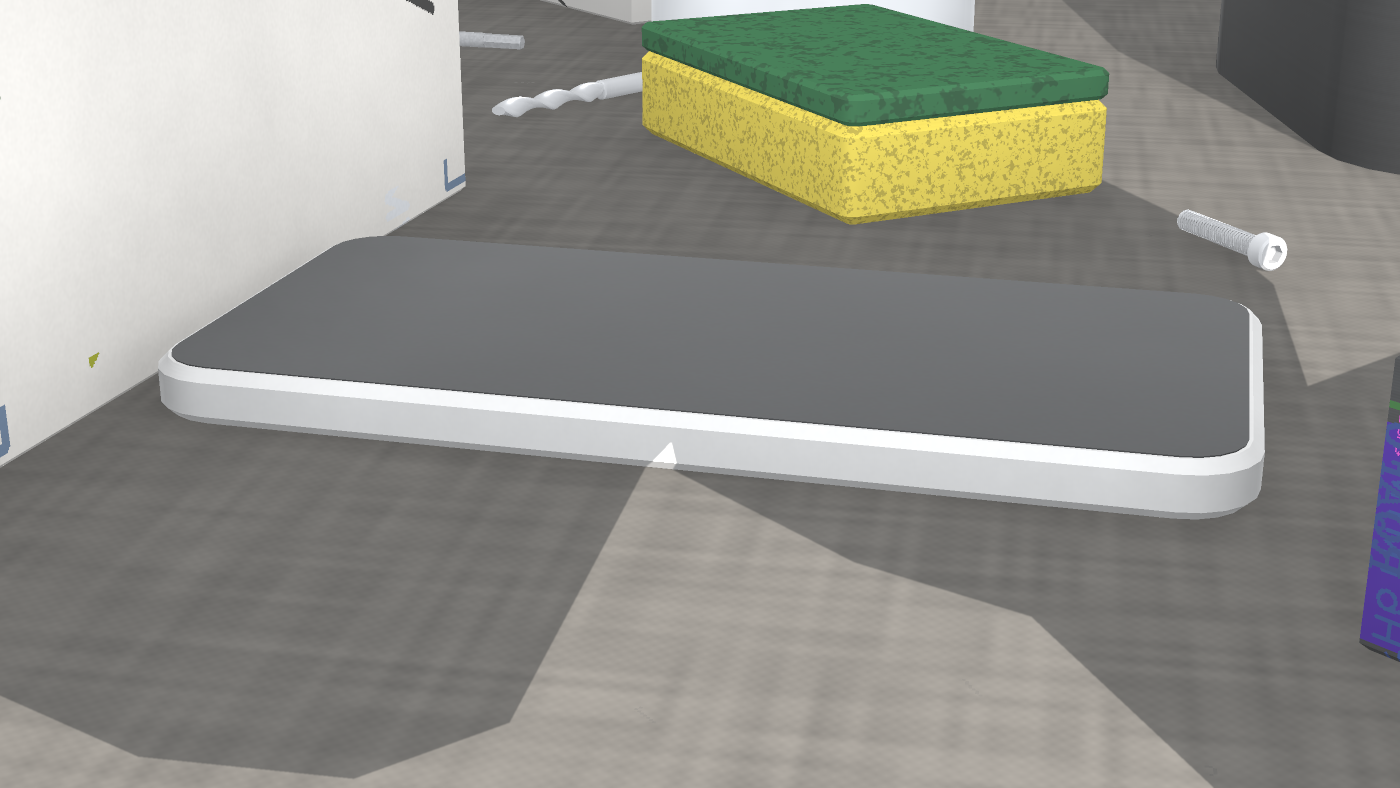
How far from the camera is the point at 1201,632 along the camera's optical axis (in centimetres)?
21.6

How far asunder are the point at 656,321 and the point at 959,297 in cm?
4.8

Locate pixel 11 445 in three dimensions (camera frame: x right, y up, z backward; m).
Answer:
(-0.091, -0.007, -0.261)

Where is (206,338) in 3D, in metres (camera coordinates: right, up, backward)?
(-0.071, 0.008, -0.285)

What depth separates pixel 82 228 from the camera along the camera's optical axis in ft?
0.892

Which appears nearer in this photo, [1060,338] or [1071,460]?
[1071,460]

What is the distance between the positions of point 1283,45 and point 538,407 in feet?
0.872

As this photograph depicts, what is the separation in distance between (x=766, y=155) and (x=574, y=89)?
0.318 feet

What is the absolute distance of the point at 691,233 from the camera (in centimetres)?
36.9

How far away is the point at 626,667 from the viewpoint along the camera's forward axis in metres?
0.208

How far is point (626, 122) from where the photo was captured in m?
0.461

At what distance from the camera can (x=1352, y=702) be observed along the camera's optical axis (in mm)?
201

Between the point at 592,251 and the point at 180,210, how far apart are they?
0.224ft

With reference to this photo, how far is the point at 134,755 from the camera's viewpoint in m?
0.191

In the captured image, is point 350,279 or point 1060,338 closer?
point 1060,338

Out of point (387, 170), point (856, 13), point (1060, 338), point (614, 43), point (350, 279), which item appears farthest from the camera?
point (614, 43)

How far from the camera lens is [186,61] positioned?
0.963ft
